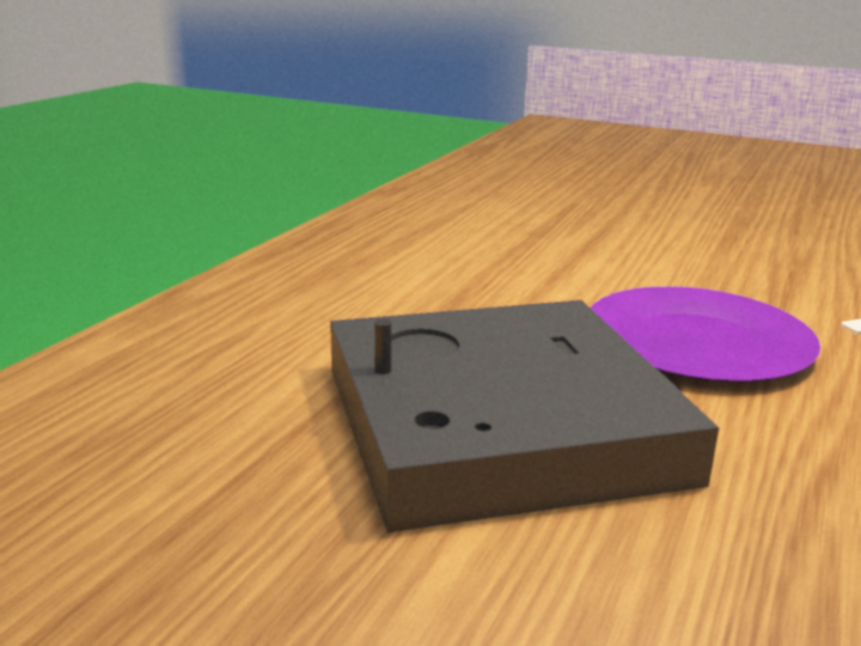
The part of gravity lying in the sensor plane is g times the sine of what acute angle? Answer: 66 degrees.
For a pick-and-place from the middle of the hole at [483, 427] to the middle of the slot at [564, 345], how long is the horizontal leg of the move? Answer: 132 mm.
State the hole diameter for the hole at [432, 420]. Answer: 22 mm.
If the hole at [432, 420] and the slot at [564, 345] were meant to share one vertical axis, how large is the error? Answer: 143 mm.
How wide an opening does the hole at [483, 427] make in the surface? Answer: 10 mm.
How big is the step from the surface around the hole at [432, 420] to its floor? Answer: 10 mm.
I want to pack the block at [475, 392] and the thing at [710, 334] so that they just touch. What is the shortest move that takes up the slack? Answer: 9 mm.
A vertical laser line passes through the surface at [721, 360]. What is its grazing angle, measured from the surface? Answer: 87 degrees.
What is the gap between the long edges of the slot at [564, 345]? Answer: 11 mm.
